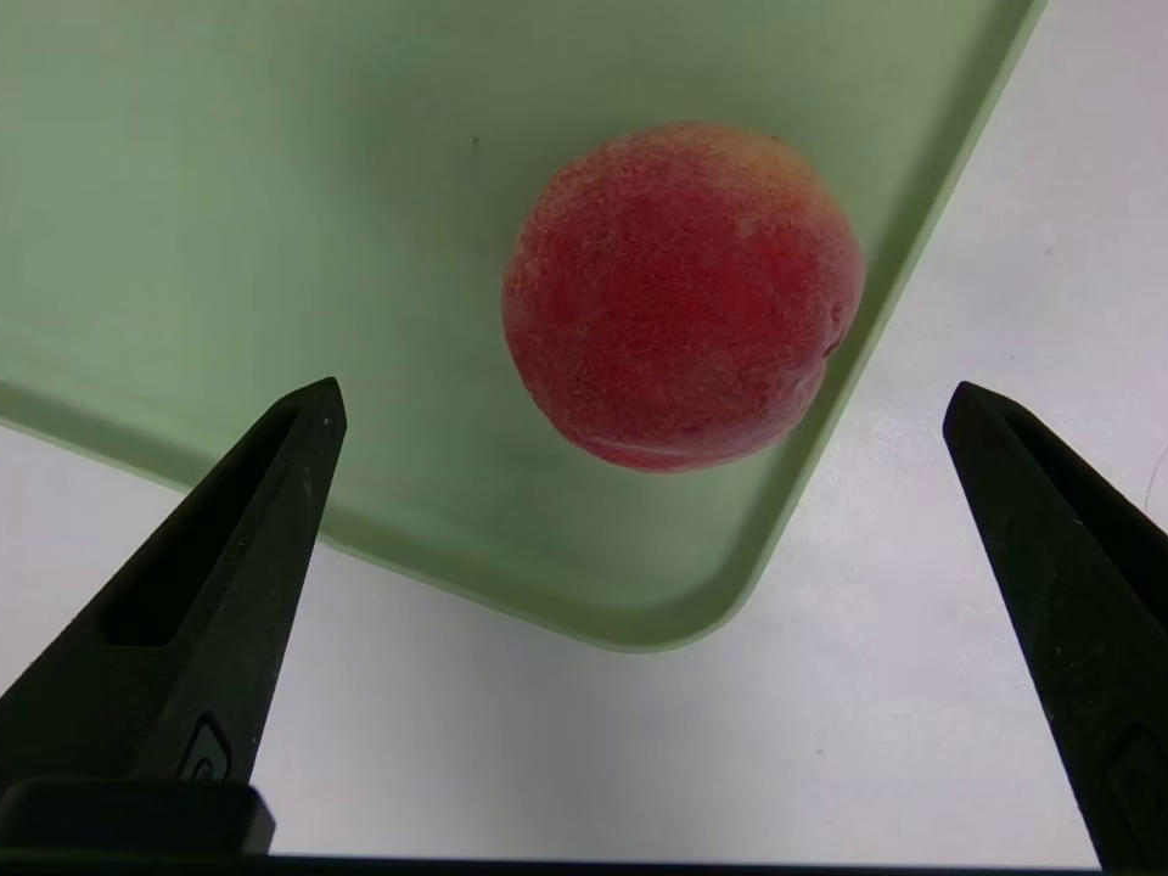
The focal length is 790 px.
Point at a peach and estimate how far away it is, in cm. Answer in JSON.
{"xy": [680, 292], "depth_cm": 13.2}
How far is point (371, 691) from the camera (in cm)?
25.3
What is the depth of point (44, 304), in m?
0.220
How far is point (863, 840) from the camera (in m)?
0.251
